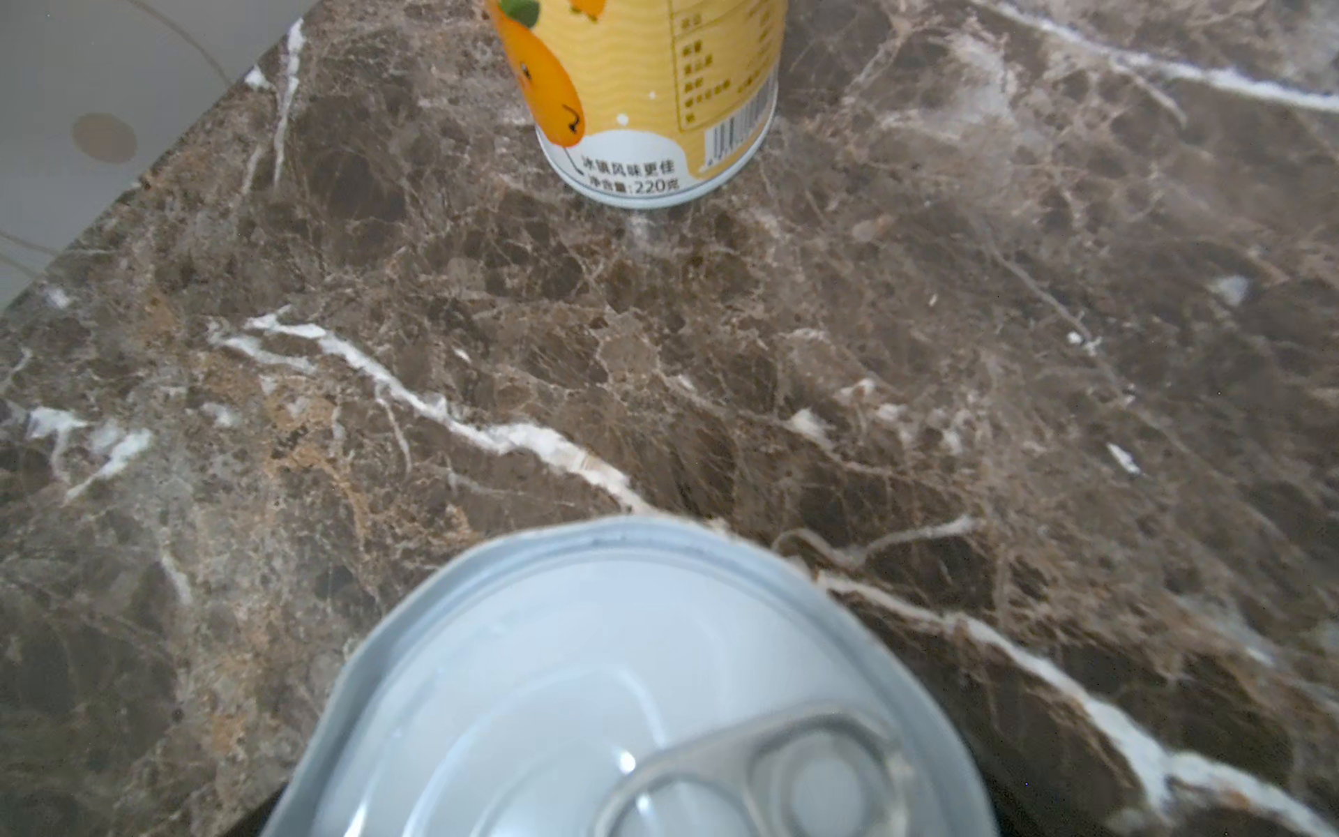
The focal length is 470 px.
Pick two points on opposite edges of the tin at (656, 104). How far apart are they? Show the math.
True size ≈ 6.6 cm
Opposite edges: (528, 104), (775, 104)
Size in the image = 775 - 528 = 247 px
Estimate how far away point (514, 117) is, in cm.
15.1
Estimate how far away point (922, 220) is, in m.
0.13
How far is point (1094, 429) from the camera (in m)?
0.11
